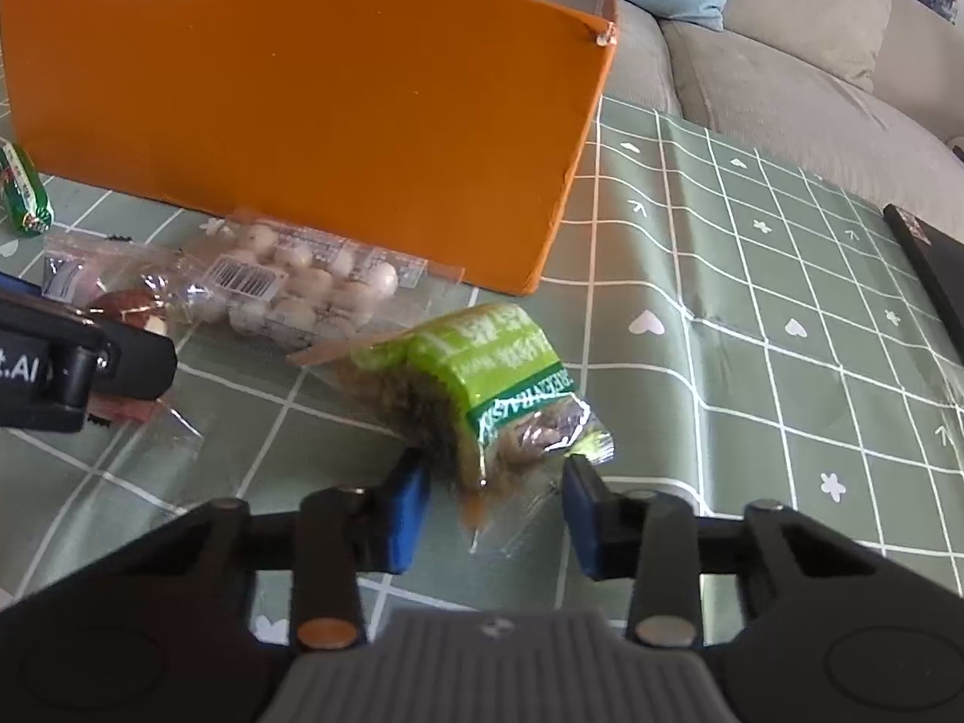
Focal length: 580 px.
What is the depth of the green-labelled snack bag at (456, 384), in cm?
13.6
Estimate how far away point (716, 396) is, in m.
0.22
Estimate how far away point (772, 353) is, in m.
0.25
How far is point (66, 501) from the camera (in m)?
0.13
